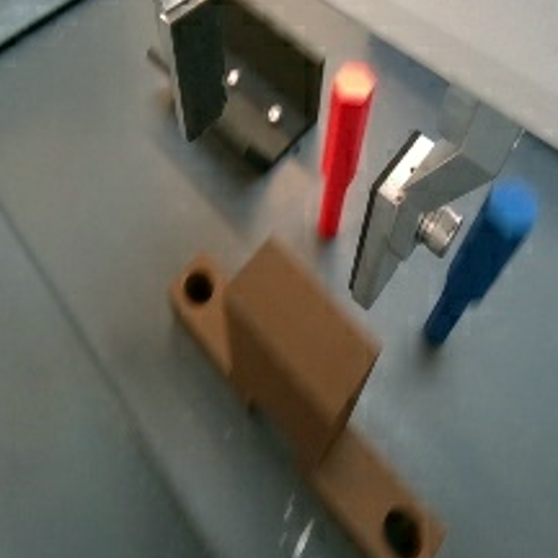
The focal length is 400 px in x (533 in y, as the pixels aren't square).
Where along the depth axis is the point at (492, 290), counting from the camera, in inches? 11.4 in
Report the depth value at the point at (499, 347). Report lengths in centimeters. 27.3 cm
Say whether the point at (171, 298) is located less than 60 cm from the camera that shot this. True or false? True
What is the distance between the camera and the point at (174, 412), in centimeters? 24.8 cm
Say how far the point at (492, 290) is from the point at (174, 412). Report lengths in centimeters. 22.6 cm
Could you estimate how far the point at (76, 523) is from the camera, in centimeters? 18.0 cm
